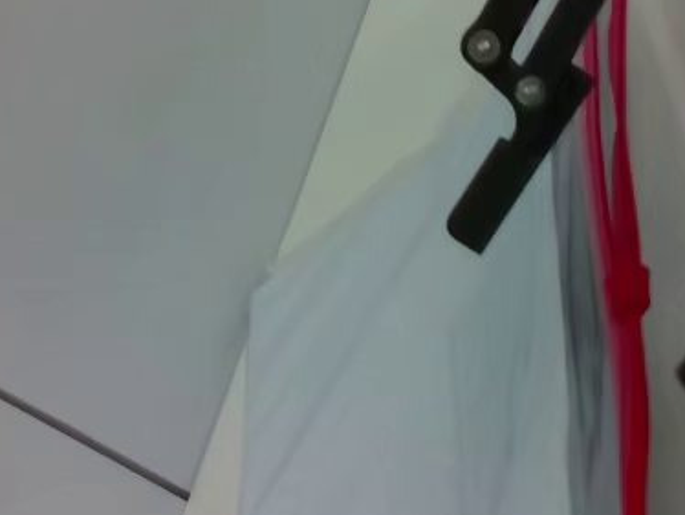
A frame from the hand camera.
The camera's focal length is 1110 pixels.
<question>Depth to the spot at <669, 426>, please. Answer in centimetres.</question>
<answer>30.7</answer>
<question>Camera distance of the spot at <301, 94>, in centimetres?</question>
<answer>56.6</answer>
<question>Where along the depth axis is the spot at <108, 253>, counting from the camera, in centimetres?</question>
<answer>45.8</answer>
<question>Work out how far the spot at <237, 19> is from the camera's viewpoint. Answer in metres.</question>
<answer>0.537</answer>
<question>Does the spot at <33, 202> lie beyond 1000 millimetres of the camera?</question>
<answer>No.</answer>
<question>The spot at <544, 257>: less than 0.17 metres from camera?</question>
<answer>No.</answer>
